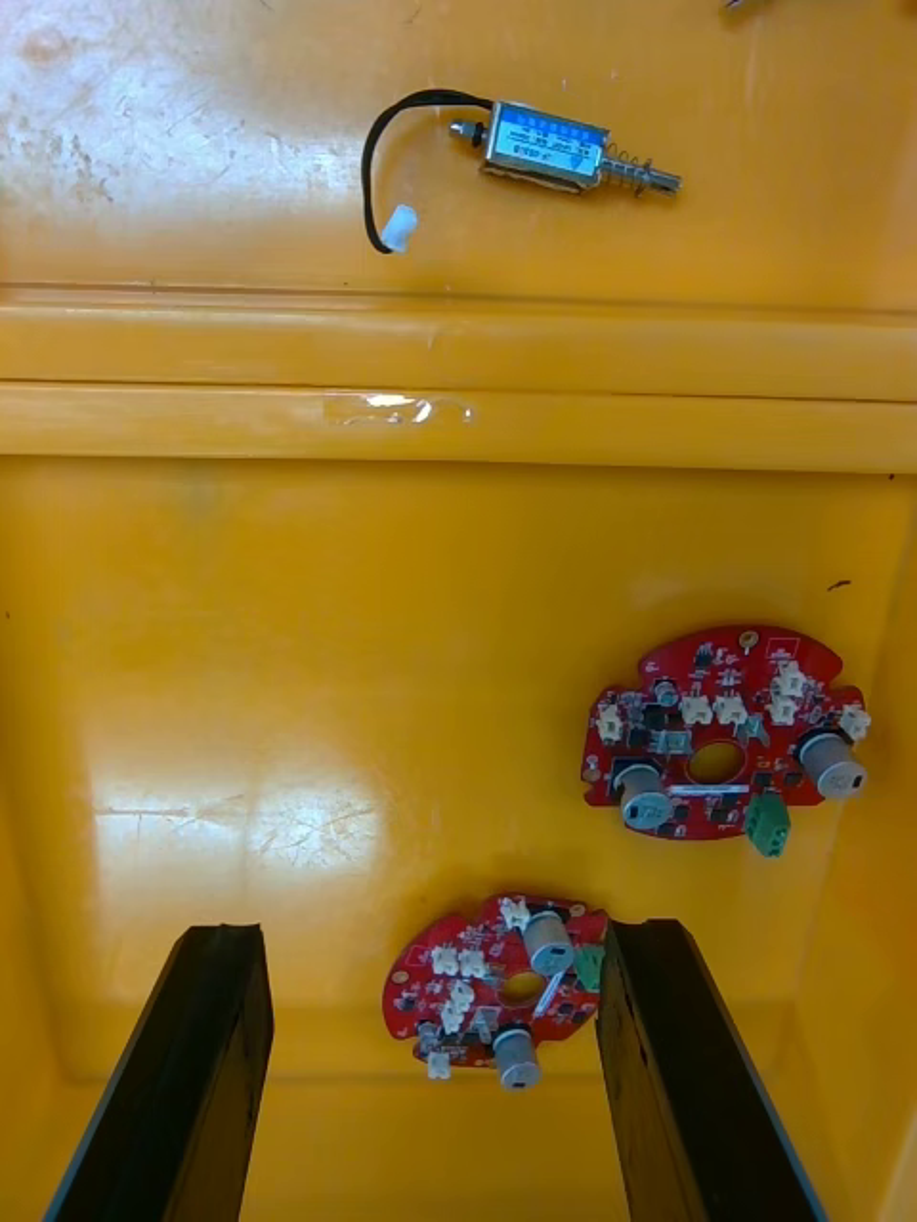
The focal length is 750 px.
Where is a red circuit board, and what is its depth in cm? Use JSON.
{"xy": [650, 718], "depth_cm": 24.3}
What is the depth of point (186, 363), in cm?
15.4
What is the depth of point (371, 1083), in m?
0.313
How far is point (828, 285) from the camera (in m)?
0.210
